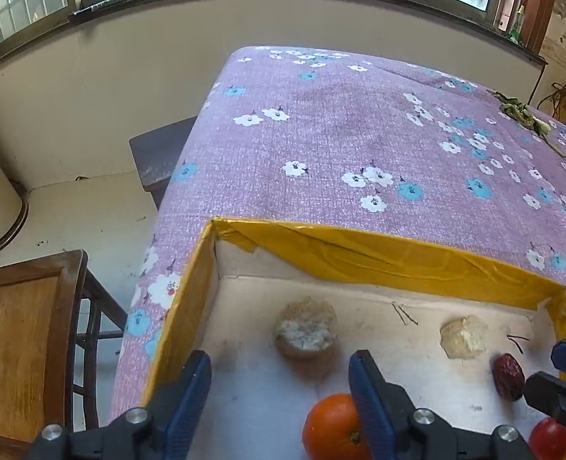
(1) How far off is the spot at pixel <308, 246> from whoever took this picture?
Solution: 6 inches
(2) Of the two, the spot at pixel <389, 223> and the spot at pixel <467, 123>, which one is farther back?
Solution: The spot at pixel <467, 123>
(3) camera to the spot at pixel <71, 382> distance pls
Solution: 14 inches
